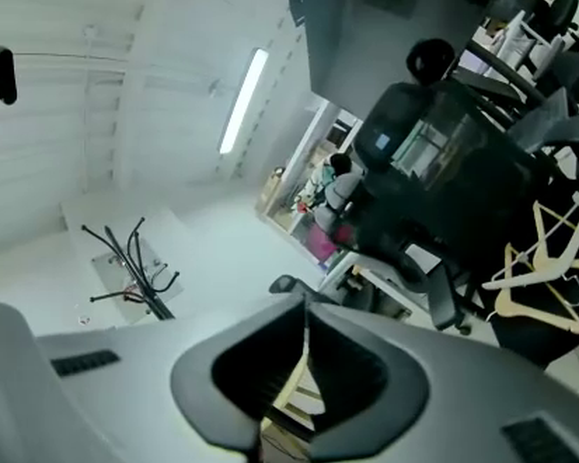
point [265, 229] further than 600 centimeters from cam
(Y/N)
N.

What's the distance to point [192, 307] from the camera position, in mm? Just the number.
1531

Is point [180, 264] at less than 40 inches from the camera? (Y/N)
N.

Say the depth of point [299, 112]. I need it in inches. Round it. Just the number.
116

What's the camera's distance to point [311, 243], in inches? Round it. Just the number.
95

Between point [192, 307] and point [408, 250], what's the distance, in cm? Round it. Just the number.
149

